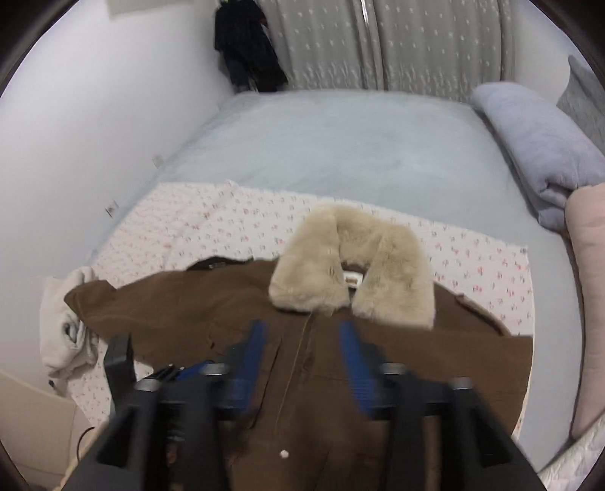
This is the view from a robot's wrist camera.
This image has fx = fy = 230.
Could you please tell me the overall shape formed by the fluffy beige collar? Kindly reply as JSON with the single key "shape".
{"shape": "upside-down U"}

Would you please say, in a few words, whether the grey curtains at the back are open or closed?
Drawn closed

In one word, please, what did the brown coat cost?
Unknown

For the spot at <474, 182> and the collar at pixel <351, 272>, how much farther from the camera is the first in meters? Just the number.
0.119

